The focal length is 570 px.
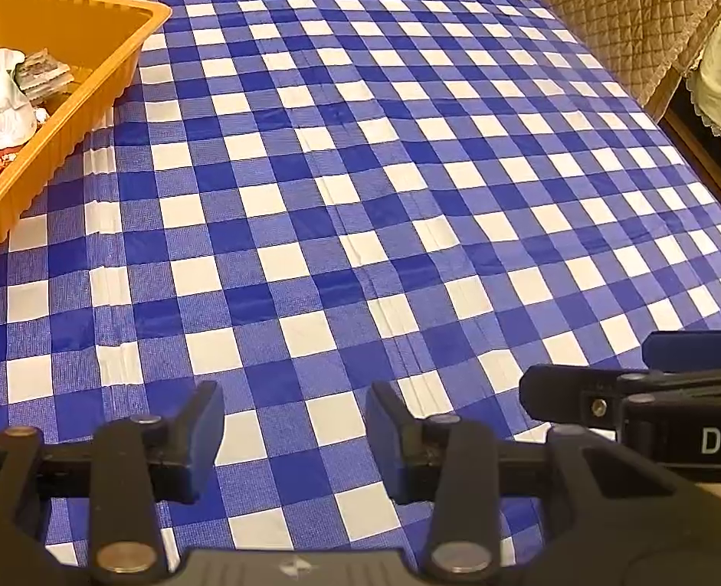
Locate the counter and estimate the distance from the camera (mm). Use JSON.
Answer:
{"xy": [386, 139], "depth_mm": 446}

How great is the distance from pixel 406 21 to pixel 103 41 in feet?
1.07

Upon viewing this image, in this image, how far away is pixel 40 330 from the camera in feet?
0.97

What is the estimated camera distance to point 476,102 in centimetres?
51.0

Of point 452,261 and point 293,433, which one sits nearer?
point 293,433

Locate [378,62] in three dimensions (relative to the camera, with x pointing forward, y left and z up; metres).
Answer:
(0.514, -0.021, 0.219)

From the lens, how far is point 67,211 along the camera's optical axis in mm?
347

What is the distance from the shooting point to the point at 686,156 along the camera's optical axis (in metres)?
1.98

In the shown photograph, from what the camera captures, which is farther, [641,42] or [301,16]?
[641,42]

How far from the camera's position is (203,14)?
0.51 metres

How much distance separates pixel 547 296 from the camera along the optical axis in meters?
0.39

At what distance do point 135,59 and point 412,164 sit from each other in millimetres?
238

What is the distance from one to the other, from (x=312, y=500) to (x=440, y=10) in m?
0.56

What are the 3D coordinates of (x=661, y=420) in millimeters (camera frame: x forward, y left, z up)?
(115, -69, -30)

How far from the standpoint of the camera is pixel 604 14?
100.0cm

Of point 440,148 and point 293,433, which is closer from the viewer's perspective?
point 293,433

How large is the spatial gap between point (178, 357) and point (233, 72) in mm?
279

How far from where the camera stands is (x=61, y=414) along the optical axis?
27.2 cm

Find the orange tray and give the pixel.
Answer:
[56, 139]
